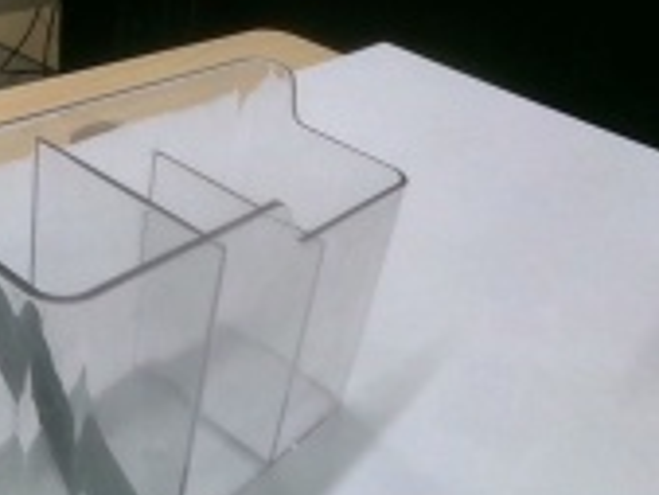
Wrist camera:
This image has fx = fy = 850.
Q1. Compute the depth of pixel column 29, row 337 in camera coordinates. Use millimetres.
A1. 143 millimetres

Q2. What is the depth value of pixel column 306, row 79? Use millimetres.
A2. 527 millimetres

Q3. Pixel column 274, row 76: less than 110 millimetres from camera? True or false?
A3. false

